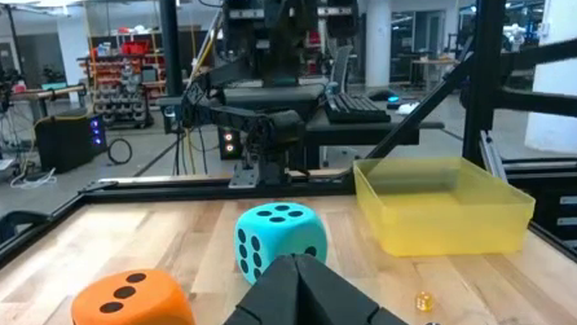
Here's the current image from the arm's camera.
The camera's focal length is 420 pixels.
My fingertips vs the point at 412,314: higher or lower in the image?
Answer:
Higher
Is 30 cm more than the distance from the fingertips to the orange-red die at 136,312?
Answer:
Yes
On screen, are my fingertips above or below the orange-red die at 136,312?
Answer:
Above
